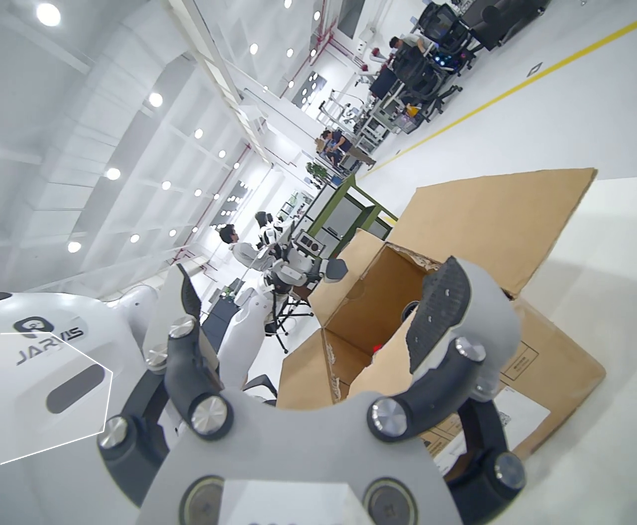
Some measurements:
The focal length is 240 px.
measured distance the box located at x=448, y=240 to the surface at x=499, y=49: 13.8 feet
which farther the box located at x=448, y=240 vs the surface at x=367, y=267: the surface at x=367, y=267
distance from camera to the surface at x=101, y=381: 0.9 feet
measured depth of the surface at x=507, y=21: 8.0 feet
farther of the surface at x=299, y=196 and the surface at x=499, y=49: the surface at x=299, y=196
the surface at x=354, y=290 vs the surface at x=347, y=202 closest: the surface at x=354, y=290
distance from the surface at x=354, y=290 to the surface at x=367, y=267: 0.2 feet
